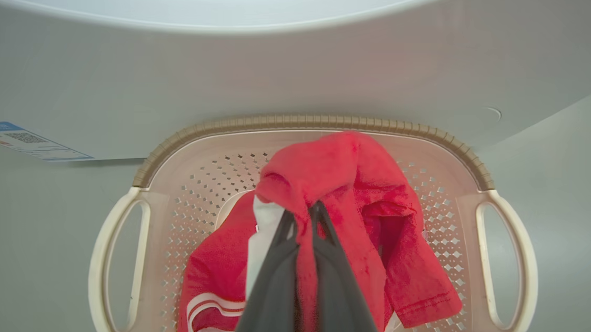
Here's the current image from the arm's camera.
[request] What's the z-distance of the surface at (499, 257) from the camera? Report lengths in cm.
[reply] 35.5 centimeters
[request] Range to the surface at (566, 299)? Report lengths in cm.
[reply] 36.6 centimeters
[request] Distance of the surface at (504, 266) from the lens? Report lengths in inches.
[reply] 13.9 inches
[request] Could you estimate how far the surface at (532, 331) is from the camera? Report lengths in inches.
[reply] 13.3 inches
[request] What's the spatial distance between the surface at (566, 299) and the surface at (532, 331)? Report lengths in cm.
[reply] 9.3 centimeters
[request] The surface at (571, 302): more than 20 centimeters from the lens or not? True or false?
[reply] True
